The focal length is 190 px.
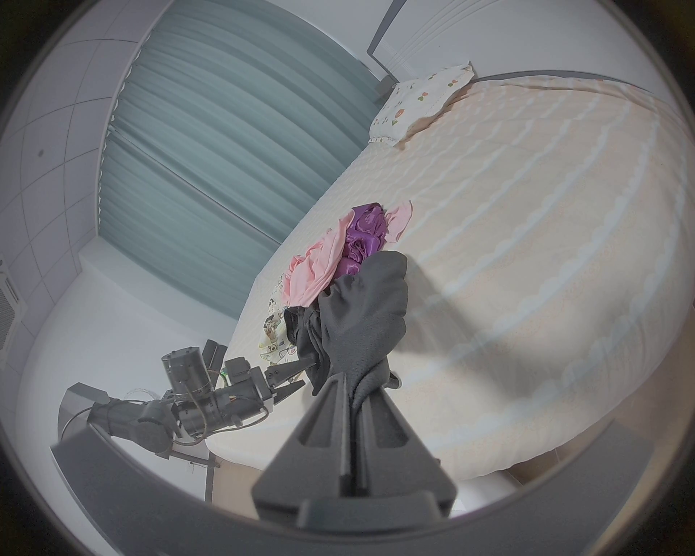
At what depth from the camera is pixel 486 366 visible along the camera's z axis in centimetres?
14.3

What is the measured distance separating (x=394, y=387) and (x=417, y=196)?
36.2 centimetres

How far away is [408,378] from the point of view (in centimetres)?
20.0

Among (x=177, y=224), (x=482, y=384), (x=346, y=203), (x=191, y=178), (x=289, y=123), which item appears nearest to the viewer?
(x=482, y=384)

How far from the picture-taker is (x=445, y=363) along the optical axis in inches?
6.99

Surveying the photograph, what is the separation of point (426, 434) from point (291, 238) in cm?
130.1

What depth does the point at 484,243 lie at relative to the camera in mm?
207

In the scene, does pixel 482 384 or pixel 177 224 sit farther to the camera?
pixel 177 224

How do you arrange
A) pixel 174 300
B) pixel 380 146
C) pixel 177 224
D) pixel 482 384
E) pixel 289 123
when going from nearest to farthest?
1. pixel 482 384
2. pixel 380 146
3. pixel 289 123
4. pixel 177 224
5. pixel 174 300

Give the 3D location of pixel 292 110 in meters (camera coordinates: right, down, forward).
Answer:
(-0.419, -1.301, 1.116)

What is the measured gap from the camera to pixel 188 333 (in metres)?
2.066

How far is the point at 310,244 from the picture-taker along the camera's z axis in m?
0.803

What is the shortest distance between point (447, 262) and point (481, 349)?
12.6 centimetres

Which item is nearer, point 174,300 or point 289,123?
point 289,123

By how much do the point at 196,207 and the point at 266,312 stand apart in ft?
5.242

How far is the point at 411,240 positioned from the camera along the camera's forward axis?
32.0 cm

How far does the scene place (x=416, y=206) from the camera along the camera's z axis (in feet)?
1.161

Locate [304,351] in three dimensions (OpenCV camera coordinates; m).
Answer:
(-0.080, 0.136, 0.334)

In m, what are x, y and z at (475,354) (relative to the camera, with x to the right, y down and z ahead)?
(0.129, 0.077, 0.159)

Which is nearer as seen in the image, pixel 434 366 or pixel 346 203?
pixel 434 366

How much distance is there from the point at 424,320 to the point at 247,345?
0.860m

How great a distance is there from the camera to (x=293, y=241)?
1.149m

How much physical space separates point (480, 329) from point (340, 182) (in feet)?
3.598
